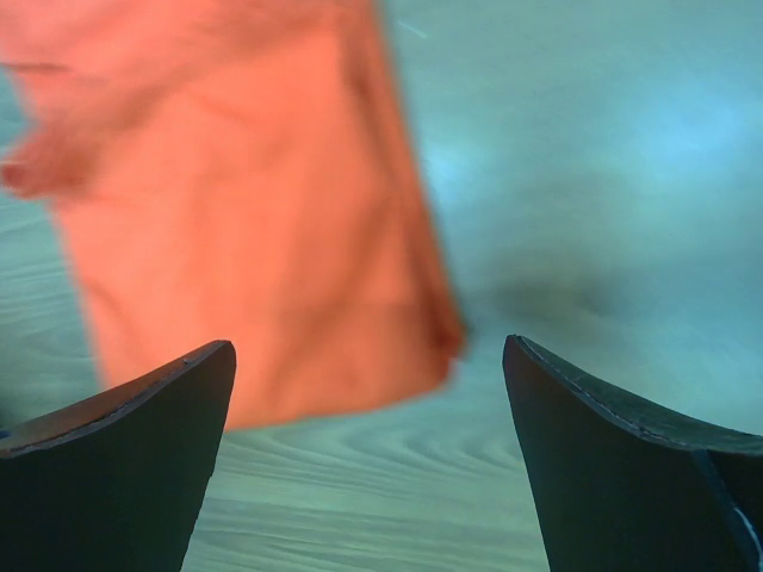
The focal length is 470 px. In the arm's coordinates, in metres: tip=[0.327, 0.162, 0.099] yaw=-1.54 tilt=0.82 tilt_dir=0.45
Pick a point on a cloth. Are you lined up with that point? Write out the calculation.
Cloth: pixel (216, 155)
Where the gripper would land if lowered straight down: (432, 313)
Gap right in the image ≈ -0.113 m
Gap up in the image ≈ 0.075 m
Image right, in the arm's axes = (cos(yaw), sin(yaw)) = (cos(-1.54), sin(-1.54)) = (0.031, -1.000)
Image up, in the arm's axes = (-sin(yaw), cos(yaw)) = (1.000, 0.031)
Move = gap right * image right + gap up * image up = -0.113 * (0.031, -1.000) + 0.075 * (1.000, 0.031) = (0.071, 0.115) m
Target = tip + move = (0.327, 0.162) + (0.071, 0.115) = (0.398, 0.277) m
Distance to move = sqrt(0.071^2 + 0.115^2) = 0.135 m
Lined up (within 0.02 m)? 0.135 >= 0.02, so no
